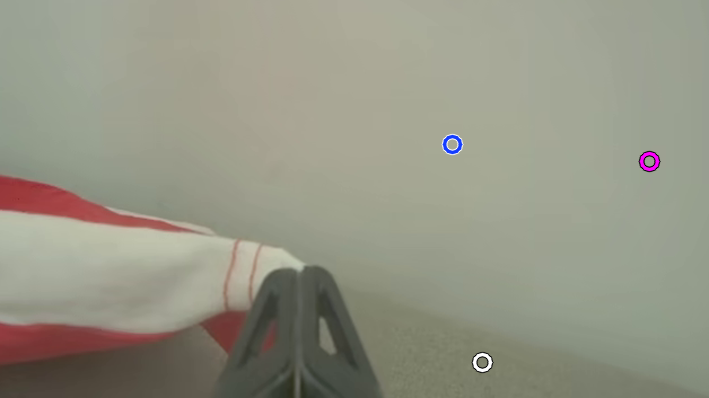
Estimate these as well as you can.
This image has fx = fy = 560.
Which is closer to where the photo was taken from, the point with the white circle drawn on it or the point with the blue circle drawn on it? the point with the white circle drawn on it
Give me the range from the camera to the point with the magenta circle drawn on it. 45.4 cm
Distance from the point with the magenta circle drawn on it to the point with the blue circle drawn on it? 15.4 cm
